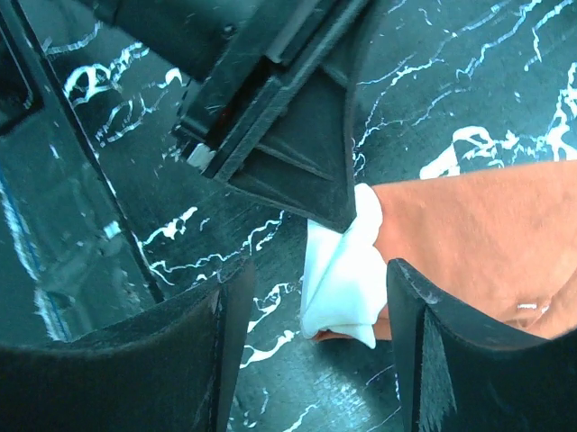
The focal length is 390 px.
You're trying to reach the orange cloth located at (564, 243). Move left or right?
Right, as far as I can tell.

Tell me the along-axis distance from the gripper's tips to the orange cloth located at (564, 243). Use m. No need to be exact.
0.04 m.

